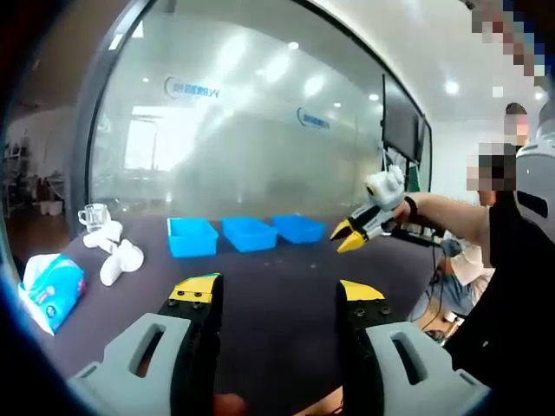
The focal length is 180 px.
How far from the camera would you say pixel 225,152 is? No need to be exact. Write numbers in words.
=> Seven hundred three millimetres
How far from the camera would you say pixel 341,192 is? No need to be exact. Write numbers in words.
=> One thousand one hundred forty-nine millimetres
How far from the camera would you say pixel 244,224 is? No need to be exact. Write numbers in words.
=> Five hundred ninety millimetres
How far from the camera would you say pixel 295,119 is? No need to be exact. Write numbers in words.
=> Eight hundred fifty-nine millimetres
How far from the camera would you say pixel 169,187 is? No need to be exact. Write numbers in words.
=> Six hundred three millimetres
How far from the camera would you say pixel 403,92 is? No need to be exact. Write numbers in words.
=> One thousand six hundred ninety-four millimetres
